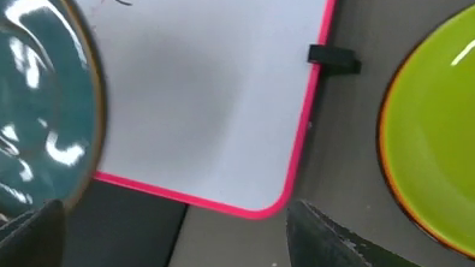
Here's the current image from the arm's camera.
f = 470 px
Q1. Imagine arms parked at each side of the frame. Which arm, right or left, would need to stretch more to reach the lime green plate near (474, 125)?
A1. Left.

Q2. If the wrist turned the camera away from the lime green plate near (474, 125), would it be turning left or right?
A2. Left.

